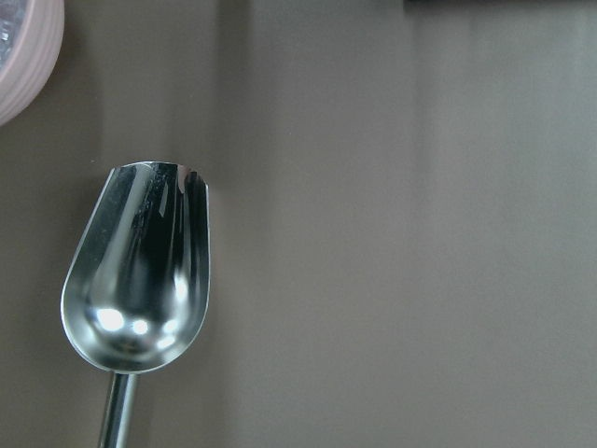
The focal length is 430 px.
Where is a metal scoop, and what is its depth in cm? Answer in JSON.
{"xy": [133, 307], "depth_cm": 30.4}
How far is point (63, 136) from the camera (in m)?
0.33
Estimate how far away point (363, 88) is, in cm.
33.0
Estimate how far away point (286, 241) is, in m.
0.33
